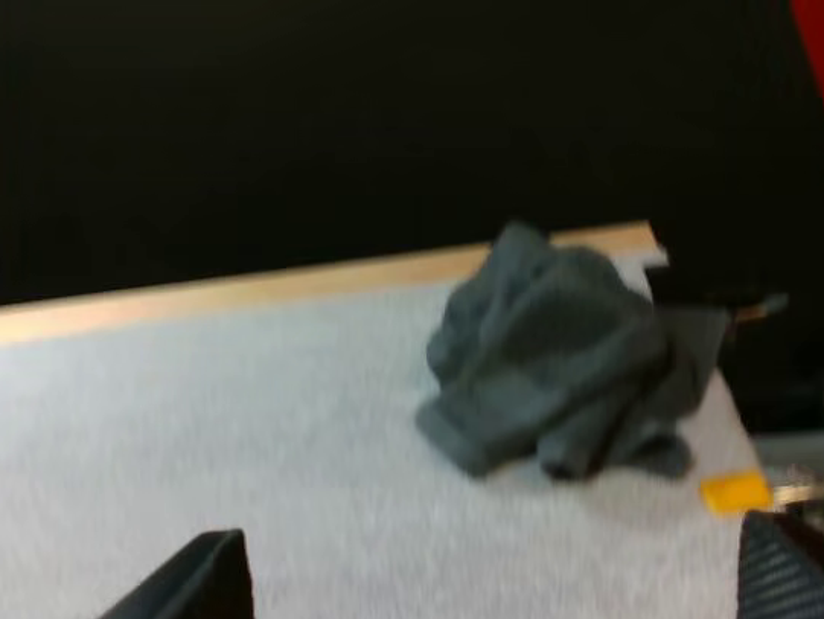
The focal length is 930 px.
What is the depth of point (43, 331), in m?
0.748
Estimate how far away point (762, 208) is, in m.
1.046
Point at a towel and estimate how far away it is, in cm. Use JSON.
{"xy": [556, 365], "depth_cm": 55.3}
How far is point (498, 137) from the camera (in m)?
1.047
